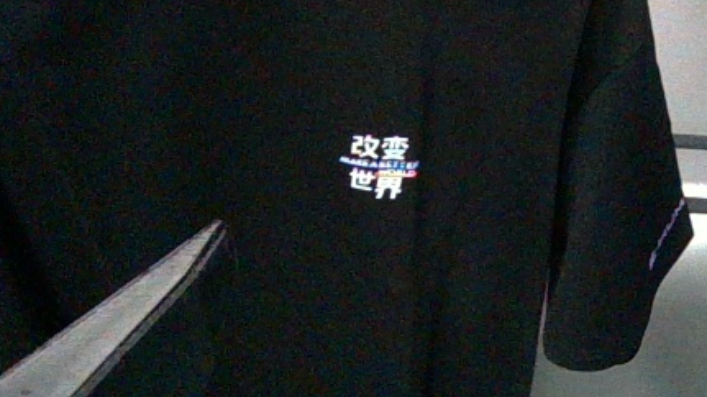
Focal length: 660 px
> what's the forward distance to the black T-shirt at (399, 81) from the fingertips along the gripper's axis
It's 22 cm.
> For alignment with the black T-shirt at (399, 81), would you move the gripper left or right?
Left.
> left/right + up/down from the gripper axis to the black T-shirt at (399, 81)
It's 3 cm left and 7 cm down.
